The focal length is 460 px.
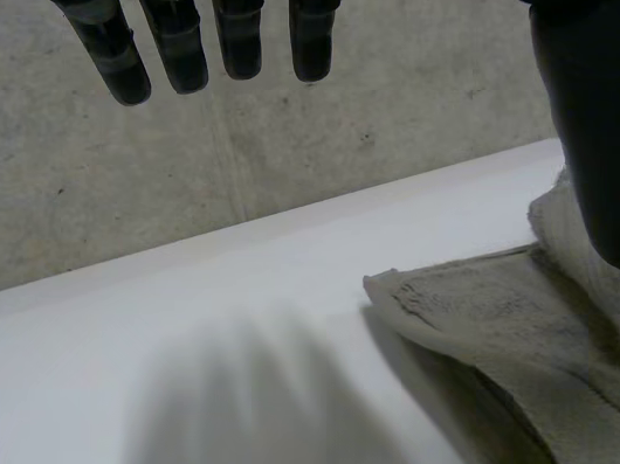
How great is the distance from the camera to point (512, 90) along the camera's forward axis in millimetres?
764

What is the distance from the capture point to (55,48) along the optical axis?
54.9 centimetres

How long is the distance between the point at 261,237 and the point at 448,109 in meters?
0.395

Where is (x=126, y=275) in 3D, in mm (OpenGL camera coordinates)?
(-202, -48, -516)

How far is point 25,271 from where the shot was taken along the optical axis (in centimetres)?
57.7

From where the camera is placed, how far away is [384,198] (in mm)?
619

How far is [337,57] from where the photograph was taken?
66.0 cm

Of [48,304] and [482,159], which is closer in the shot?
[48,304]

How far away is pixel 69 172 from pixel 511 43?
70.3 cm

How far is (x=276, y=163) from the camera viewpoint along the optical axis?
65.7 centimetres

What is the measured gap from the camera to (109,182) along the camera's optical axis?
1.941 ft

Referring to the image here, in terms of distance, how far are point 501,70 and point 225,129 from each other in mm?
472

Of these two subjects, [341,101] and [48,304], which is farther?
[341,101]

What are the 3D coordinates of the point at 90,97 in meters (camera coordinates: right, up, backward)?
(-0.270, 0.166, -0.570)

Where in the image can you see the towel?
(502, 327)

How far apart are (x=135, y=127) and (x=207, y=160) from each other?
3.88 inches

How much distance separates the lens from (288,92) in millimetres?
645
